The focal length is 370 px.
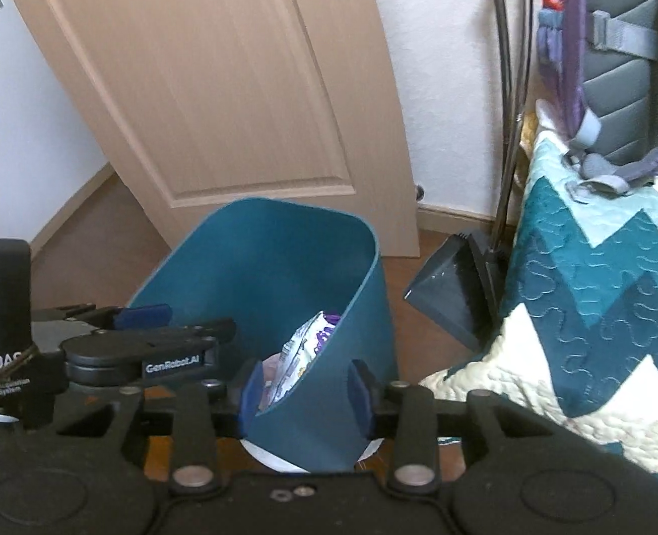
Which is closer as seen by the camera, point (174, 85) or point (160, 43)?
point (160, 43)

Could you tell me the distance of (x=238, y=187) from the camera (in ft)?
2.902

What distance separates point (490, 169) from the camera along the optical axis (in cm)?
73.6

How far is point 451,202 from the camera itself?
867 mm

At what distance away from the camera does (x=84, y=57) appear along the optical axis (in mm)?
630

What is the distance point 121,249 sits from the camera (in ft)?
4.381

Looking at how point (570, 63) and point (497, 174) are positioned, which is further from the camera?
point (497, 174)

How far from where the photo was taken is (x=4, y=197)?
1353 millimetres

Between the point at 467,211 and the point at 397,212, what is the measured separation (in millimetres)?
189

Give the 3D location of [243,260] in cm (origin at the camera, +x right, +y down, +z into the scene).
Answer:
(-10.9, -0.9, 46.8)

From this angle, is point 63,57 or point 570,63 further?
point 63,57

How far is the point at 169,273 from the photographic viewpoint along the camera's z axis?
0.394m

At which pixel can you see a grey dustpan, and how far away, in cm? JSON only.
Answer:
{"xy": [455, 290], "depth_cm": 80.4}

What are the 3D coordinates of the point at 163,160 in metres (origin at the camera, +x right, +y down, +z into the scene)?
(-0.416, -0.275, 0.859)

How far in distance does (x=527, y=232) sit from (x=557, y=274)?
75 mm

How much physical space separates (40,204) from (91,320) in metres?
1.961

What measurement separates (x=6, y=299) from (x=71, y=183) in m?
2.119

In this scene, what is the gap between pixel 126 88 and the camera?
0.695 metres
